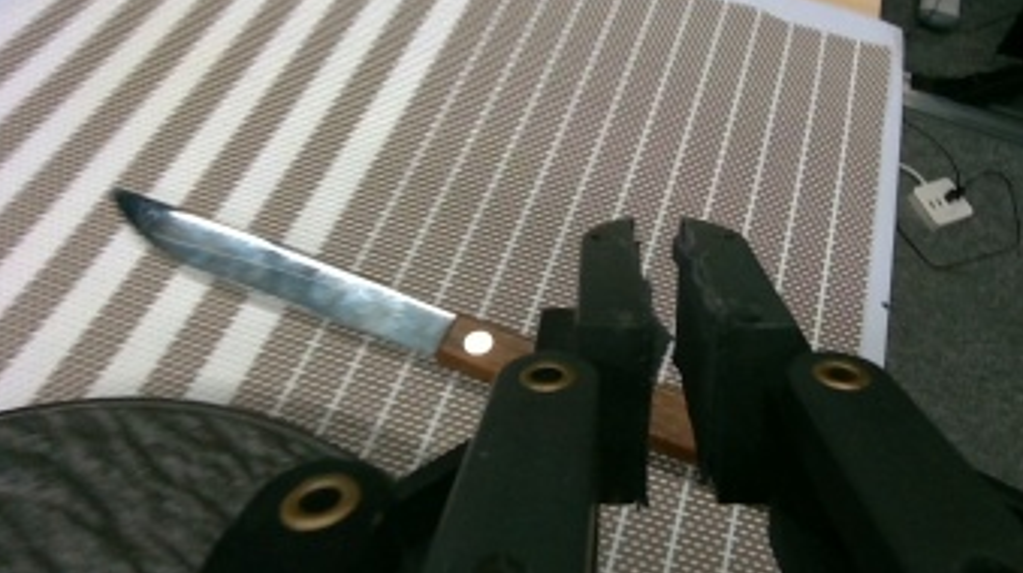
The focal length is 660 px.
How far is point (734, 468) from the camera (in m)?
0.073
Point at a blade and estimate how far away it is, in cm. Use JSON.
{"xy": [209, 245], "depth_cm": 18.2}
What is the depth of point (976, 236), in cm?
97.9
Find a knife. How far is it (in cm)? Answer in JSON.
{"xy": [472, 345], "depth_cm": 16.3}
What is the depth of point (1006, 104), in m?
1.103
